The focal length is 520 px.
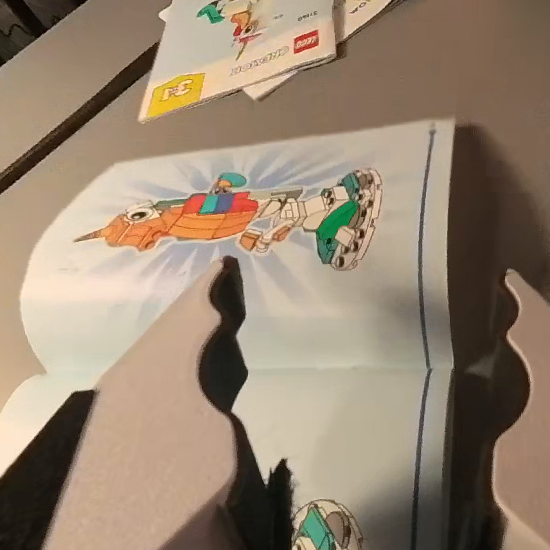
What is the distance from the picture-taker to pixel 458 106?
0.231 meters

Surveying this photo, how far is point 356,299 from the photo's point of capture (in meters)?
0.169

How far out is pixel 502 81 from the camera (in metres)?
0.228

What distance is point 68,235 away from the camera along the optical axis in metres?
0.244

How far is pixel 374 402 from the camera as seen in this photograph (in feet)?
0.511

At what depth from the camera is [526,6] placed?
9.94 inches

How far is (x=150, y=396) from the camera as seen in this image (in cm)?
9.3

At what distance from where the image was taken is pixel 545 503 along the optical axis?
63 mm

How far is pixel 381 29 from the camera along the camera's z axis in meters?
0.293
